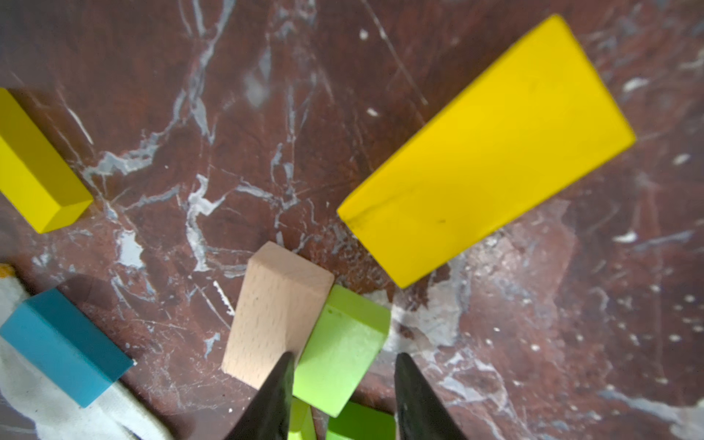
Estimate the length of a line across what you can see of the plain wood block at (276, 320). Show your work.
Physical size ≈ 2.9 cm
Opposite edges: (237, 302), (308, 336)
Size in pixels = √((308 - 237)² + (336 - 302)²) = 79 px
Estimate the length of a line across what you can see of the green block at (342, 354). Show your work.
Physical size ≈ 2.4 cm
Opposite edges: (309, 339), (369, 366)
Size in pixels = √((369 - 309)² + (366 - 339)²) = 66 px
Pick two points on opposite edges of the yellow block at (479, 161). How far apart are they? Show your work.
Physical size ≈ 3.0 cm
Opposite edges: (445, 108), (515, 217)
Size in pixels = √((515 - 445)² + (217 - 108)²) = 130 px
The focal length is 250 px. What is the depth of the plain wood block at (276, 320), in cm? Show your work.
Distance from the camera = focal length × physical size / size in pixels = 250 × 2.9 / 79 = 9.2 cm
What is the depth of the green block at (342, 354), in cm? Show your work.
Distance from the camera = focal length × physical size / size in pixels = 250 × 2.4 / 66 = 9.1 cm
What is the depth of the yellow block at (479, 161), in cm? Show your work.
Distance from the camera = focal length × physical size / size in pixels = 250 × 3.0 / 130 = 5.8 cm
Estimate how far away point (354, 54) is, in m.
0.07
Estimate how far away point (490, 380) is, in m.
0.10
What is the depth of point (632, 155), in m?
0.06
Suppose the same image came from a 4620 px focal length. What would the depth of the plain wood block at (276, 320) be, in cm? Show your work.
Distance from the camera = focal length × physical size / size in pixels = 4620 × 2.9 / 79 = 169.6 cm
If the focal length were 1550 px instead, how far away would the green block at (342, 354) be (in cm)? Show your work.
Distance from the camera = focal length × physical size / size in pixels = 1550 × 2.4 / 66 = 56.4 cm
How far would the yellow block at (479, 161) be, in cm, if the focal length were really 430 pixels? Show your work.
Distance from the camera = focal length × physical size / size in pixels = 430 × 3.0 / 130 = 9.9 cm
